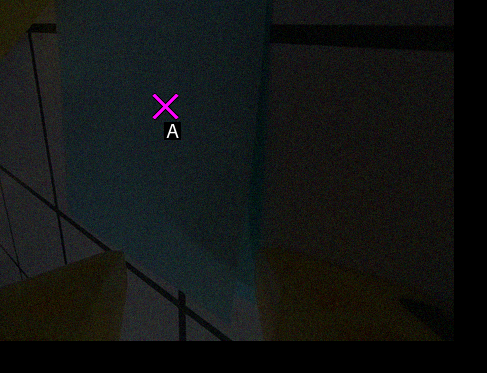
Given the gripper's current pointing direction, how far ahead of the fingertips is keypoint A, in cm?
Along the gripper's pointing direction, keypoint A lies ahead of the fingertips by 3.2 centimetres.
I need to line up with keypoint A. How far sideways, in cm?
Measured sideways from the fingers, the position of keypoint A is 0.7 centimetres to the left.
